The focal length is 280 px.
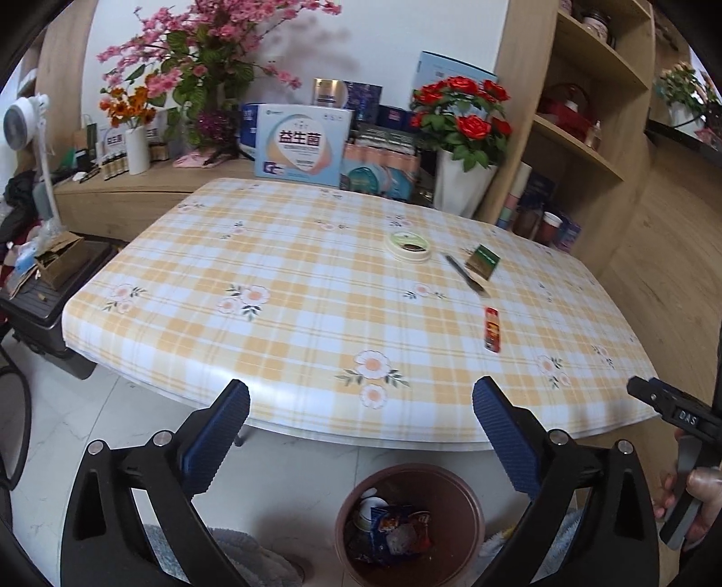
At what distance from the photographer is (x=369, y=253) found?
46.6cm

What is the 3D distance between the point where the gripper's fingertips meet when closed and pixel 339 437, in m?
0.161

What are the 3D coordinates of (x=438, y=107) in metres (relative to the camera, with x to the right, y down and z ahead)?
(0.197, -0.476, 0.545)

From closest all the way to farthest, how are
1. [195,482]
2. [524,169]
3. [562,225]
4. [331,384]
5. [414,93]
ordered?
[195,482]
[331,384]
[524,169]
[414,93]
[562,225]

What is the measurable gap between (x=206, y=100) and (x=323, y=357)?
102.1cm

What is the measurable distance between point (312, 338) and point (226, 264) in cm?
18.8

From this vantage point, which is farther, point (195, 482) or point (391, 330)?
point (391, 330)

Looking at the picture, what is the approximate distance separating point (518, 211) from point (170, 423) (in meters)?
1.238

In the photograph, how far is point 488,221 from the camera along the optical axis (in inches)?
28.30

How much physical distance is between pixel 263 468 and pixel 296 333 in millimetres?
504

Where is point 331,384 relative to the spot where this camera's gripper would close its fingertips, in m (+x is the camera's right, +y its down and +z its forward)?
(-0.027, 0.050, 0.139)

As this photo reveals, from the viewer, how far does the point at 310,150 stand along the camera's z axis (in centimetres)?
70.9

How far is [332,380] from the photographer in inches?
10.79

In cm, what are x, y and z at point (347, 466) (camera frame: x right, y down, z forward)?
(-3.0, 43.2, 63.2)

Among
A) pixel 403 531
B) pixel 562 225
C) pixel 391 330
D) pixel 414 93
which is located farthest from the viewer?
pixel 562 225

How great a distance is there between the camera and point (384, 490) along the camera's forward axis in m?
0.547

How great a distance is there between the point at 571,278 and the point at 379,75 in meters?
0.910

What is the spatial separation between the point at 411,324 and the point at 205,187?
612 mm

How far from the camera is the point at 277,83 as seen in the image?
30.92 inches

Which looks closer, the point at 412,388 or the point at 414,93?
the point at 412,388

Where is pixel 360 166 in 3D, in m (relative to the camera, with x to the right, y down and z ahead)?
(0.004, -0.348, 0.666)

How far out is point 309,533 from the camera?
0.476 m

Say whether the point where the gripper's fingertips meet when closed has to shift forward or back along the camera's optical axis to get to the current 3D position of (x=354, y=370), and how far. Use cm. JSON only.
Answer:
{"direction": "forward", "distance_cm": 15.8}

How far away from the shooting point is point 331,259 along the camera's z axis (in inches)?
17.03

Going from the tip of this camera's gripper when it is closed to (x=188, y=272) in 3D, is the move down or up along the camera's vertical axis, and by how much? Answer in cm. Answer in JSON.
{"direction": "up", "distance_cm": 7.5}

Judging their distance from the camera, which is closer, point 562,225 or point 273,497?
point 273,497

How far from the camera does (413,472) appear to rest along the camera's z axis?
0.420 m
